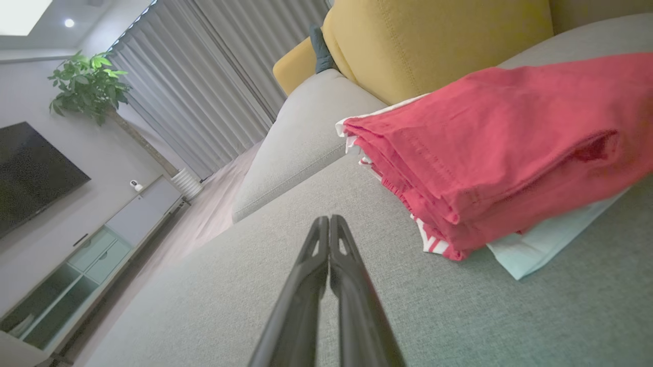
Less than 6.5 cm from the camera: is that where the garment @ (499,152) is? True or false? false
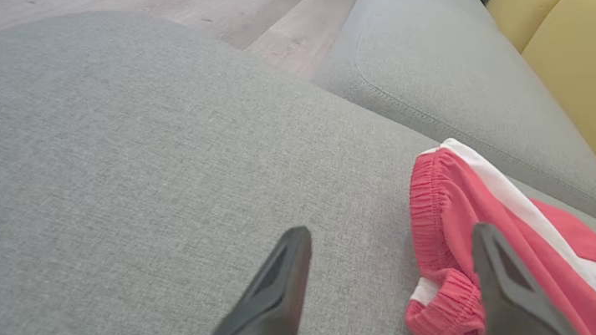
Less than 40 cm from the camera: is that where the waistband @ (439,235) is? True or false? true
